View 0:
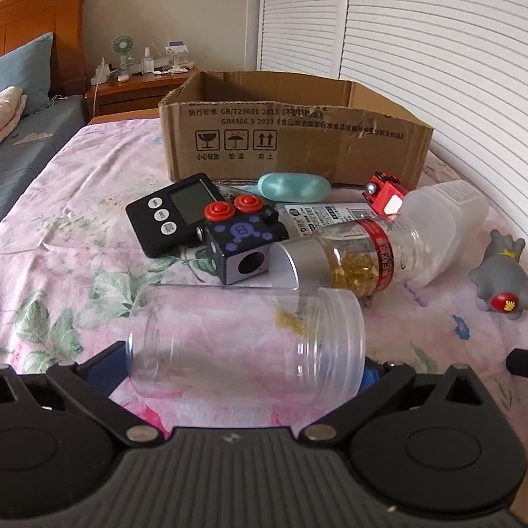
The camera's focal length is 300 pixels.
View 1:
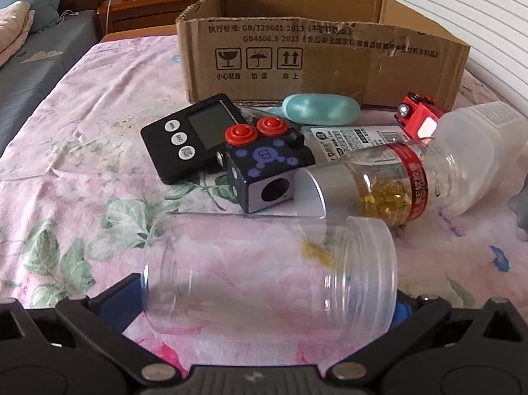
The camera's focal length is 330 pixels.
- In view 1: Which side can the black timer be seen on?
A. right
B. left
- B
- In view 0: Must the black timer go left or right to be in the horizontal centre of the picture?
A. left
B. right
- B
